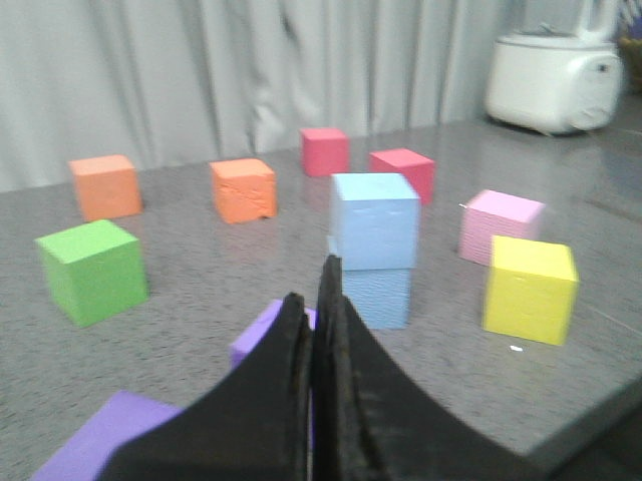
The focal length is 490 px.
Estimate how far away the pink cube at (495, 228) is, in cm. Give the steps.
Actual size ≈ 8.2 cm
Opposite edges: (462, 221), (537, 238)
Apparent size = sqrt((537 - 462)^2 + (238 - 221)^2) = 77 px
Distance from the camera = focal length * actual size / apparent size = 490 * 8.2 / 77 = 52.2 cm
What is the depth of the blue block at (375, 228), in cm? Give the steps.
Actual size ≈ 7.9 cm
Opposite edges: (375, 173), (375, 269)
Apparent size = 269 - 173 = 96 px
Distance from the camera = focal length * actual size / apparent size = 490 * 7.9 / 96 = 40.3 cm
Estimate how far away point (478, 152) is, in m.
0.886
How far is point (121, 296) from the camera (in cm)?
42.8
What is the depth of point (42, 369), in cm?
36.6
